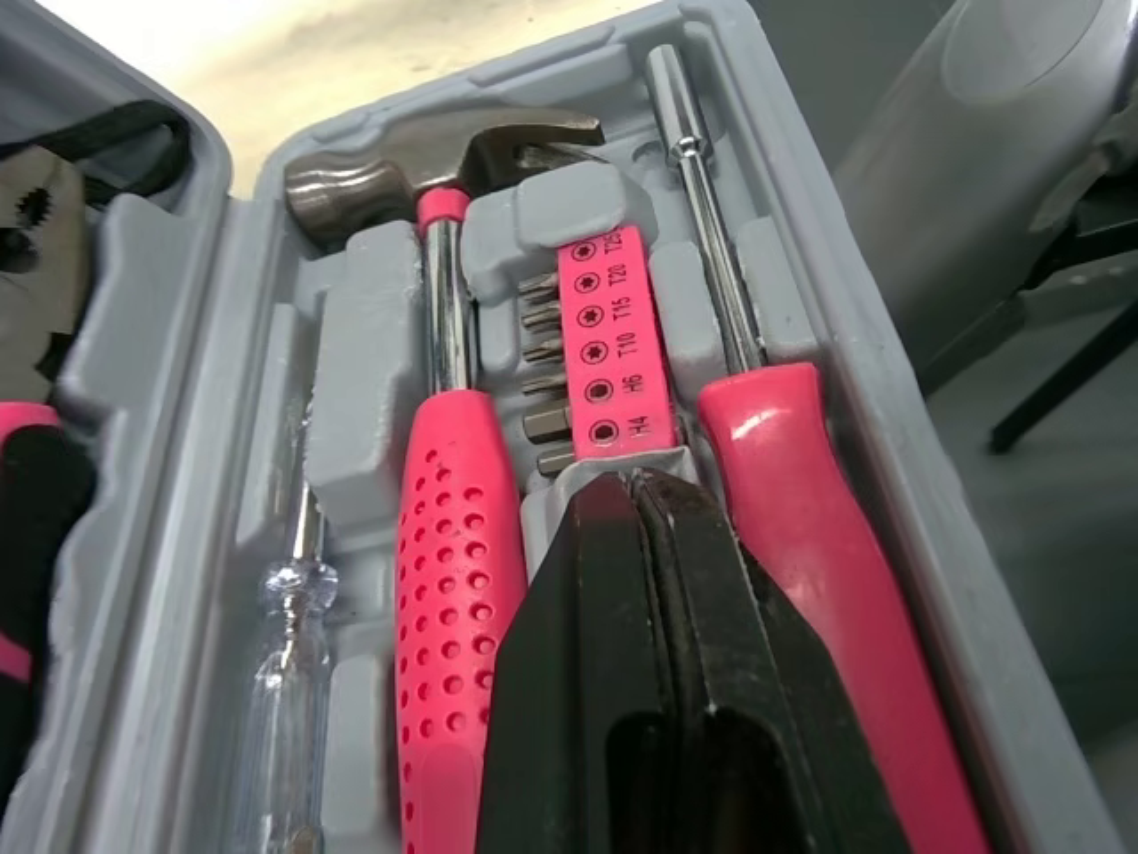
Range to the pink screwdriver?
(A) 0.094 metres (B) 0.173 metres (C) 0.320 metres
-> A
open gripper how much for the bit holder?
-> 0.016 metres
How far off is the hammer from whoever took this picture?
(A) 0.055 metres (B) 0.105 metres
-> B
